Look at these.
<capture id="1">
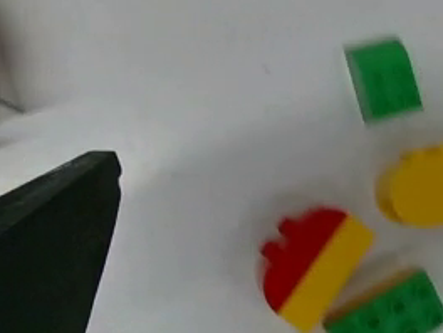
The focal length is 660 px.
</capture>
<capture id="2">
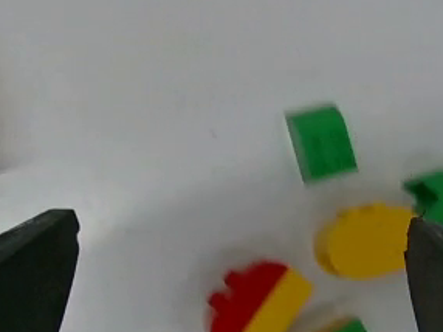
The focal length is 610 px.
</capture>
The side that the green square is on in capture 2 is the right.
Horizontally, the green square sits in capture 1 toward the right.
